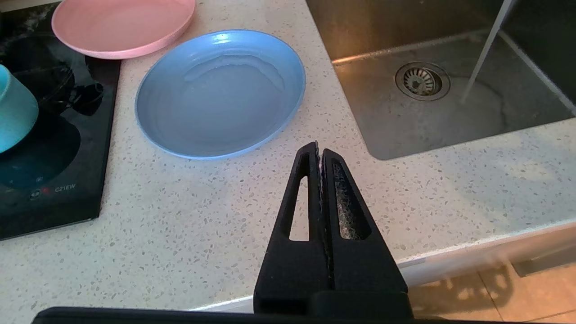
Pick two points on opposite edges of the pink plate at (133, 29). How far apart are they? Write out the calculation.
Real size ≈ 18.3 cm
Endpoints: (53, 29), (185, 29)
Apparent size = 185 − 53 = 132 px
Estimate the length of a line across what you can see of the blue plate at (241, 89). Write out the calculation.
Real size ≈ 19.8 cm
Endpoints: (136, 115), (304, 75)
Apparent size = √((304 − 136)² + (115 − 75)²) = 173 px
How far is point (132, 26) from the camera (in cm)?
45.9
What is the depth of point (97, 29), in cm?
45.5
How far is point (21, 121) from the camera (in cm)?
34.1
